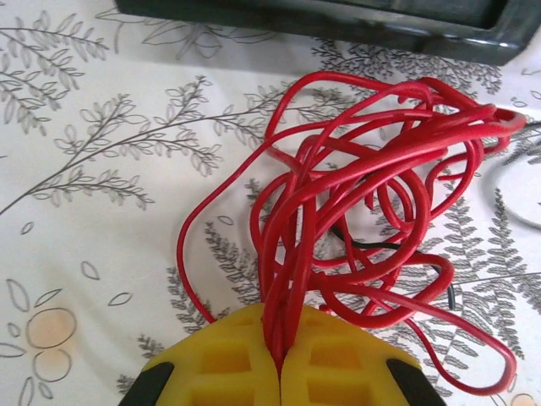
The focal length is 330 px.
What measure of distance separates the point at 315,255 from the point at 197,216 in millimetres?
41

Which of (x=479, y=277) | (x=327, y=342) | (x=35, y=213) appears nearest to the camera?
(x=327, y=342)

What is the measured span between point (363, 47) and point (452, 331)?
0.359 feet

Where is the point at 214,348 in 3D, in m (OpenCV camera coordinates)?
(-0.013, 0.032, 0.072)

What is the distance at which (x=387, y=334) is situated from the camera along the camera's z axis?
0.359 feet

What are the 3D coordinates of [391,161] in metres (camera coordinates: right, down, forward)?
(0.024, -0.008, 0.067)

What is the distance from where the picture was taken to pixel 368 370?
60 millimetres

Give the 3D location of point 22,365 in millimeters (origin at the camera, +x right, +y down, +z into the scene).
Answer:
(-69, 45, 90)

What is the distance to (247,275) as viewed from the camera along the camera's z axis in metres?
0.10

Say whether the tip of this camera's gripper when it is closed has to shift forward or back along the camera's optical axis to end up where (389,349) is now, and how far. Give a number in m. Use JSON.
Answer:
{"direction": "back", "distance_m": 0.028}

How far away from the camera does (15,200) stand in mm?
97

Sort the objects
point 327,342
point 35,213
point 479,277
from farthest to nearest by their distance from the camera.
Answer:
point 479,277 > point 35,213 > point 327,342

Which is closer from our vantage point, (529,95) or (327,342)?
(327,342)

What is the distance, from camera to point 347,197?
0.07m

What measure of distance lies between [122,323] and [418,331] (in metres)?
0.10

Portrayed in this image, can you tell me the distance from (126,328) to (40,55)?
3.57 inches

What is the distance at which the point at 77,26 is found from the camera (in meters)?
0.11

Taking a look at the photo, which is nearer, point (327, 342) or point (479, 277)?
point (327, 342)

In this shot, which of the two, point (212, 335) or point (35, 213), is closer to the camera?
point (212, 335)

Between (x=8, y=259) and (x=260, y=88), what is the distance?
0.09 meters

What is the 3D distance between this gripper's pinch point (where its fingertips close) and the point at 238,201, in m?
0.04

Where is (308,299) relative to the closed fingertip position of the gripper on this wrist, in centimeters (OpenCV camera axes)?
(1.0, -0.3, 1.4)

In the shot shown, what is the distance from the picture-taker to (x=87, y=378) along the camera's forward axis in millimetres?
92

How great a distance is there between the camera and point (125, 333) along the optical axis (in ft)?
0.31

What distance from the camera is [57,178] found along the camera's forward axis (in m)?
0.10

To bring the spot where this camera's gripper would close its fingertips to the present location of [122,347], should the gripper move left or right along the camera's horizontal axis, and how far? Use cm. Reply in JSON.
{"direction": "left", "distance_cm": 4.6}

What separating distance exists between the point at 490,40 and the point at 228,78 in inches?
3.14
